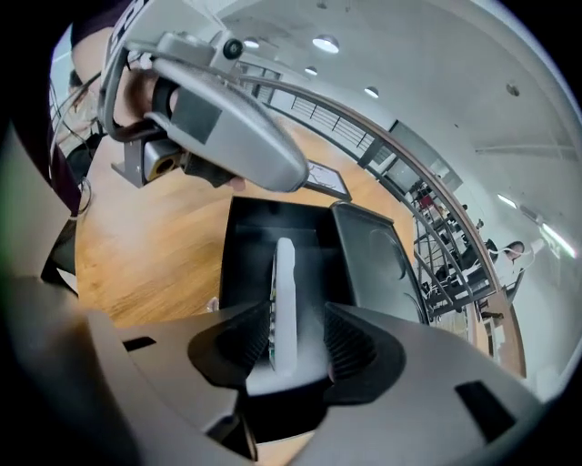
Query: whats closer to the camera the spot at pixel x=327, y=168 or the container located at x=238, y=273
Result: The container located at x=238, y=273
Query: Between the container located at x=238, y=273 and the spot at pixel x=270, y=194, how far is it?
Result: 18.7 centimetres
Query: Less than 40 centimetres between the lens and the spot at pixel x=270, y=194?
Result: Yes
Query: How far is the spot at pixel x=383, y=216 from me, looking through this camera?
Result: 22.6 centimetres
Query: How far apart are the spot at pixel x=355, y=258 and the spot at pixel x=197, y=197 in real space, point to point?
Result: 27.0 centimetres
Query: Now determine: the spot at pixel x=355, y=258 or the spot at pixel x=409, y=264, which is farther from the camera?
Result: The spot at pixel x=409, y=264
